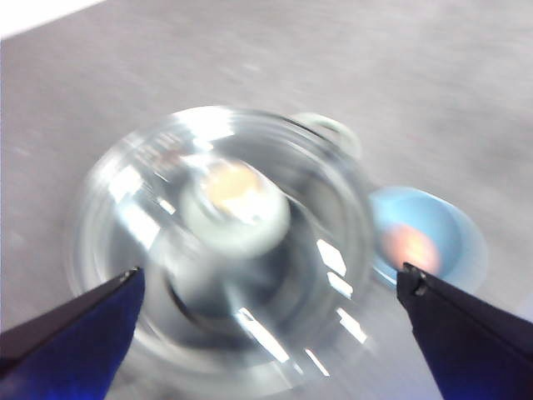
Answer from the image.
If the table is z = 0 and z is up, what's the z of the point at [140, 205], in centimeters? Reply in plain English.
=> The point at [140, 205] is 10.1 cm above the table.
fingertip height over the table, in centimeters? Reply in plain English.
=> The tool tip's height over the table is 28.3 cm.
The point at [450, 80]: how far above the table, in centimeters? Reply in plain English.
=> Measured up from the table, the point at [450, 80] is at 0.0 cm.
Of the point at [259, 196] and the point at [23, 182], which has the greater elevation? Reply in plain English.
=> The one that's higher is the point at [259, 196].
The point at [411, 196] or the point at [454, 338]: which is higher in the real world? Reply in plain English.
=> Of the point at [411, 196] and the point at [454, 338], the point at [454, 338] is higher.
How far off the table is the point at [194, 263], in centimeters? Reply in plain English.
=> Measured up from the table, the point at [194, 263] is at 4.2 cm.
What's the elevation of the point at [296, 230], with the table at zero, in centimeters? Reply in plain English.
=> Relative to the table, the height of the point at [296, 230] is 4.5 cm.
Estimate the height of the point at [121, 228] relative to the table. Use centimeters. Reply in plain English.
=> The point at [121, 228] is 11.0 cm above the table.
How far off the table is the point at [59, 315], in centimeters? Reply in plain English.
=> Relative to the table, the height of the point at [59, 315] is 33.1 cm.
